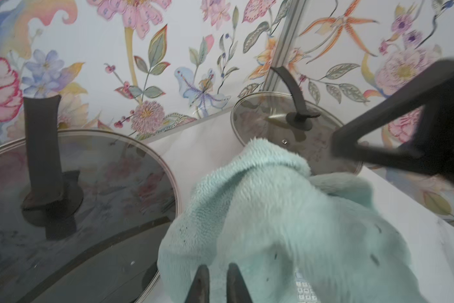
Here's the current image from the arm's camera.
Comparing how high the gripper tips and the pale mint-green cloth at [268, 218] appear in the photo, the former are lower.
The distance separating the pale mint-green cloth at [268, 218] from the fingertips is 33 millimetres.
